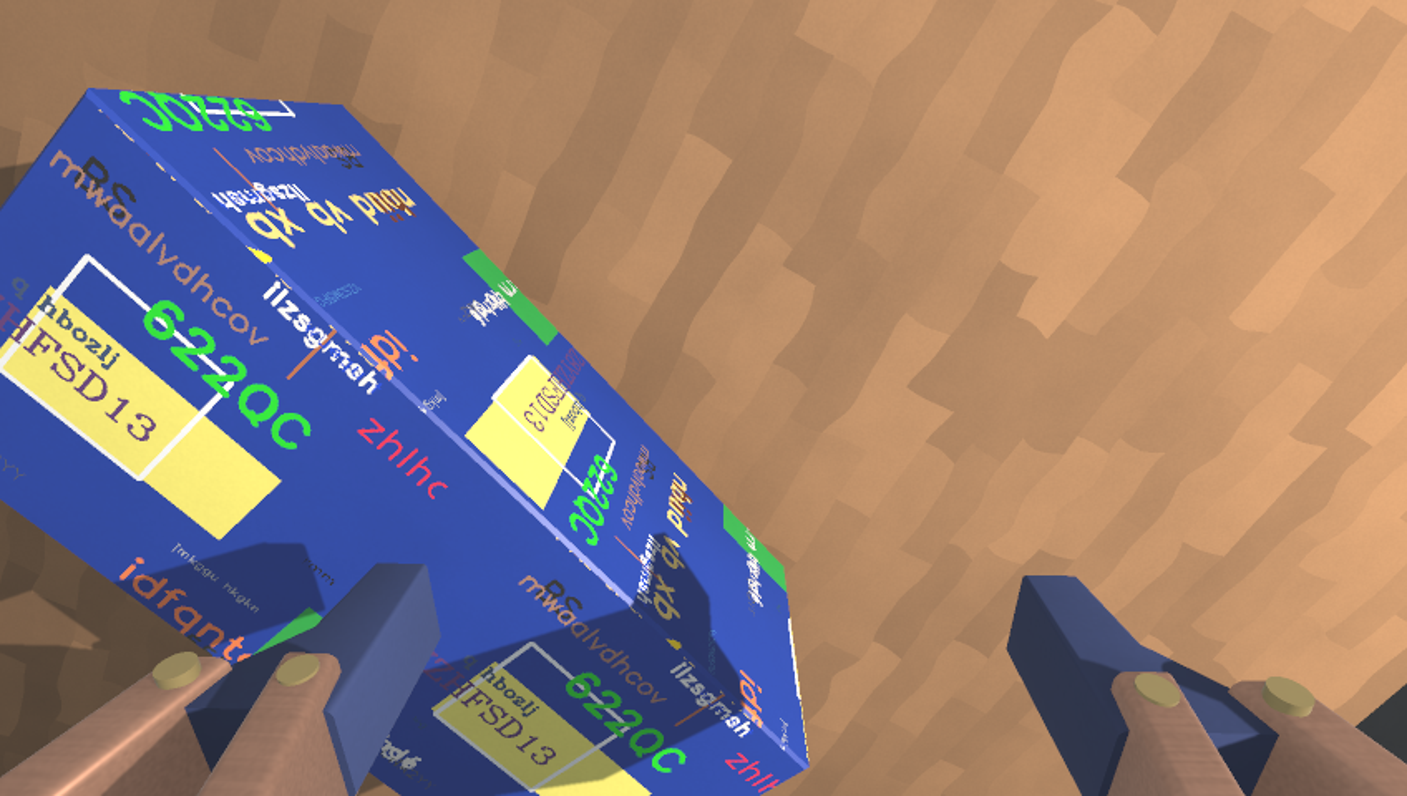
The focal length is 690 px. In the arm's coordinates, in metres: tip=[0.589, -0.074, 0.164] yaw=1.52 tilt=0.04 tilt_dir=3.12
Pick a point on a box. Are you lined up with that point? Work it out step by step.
Box: pixel (355, 420)
Where the gripper would land: (723, 391)
Offset right in the picture ≈ -0.064 m
Offset up in the picture ≈ 0.022 m, ignoring height (the point only appears below the landing spot because of the viewpoint)
Picture right, in the arm's axes = (cos(yaw), sin(yaw)) = (cos(1.52), sin(1.52)) = (0.051, 0.999)
Picture up, in the arm's axes = (-sin(yaw), cos(yaw)) = (-0.999, 0.051)
Move = offset right × picture right + offset up × picture up = -0.064 × (0.051, 0.999) + 0.022 × (-0.999, 0.051) = (-0.025, -0.063) m
New position = tip + move = (0.589, -0.074) + (-0.025, -0.063) = (0.564, -0.137) m
Distance to move = √((-0.025)² + (-0.063)²) = 0.068 m
Lined up (within 0.02 m)? 0.068 ≥ 0.02, so no
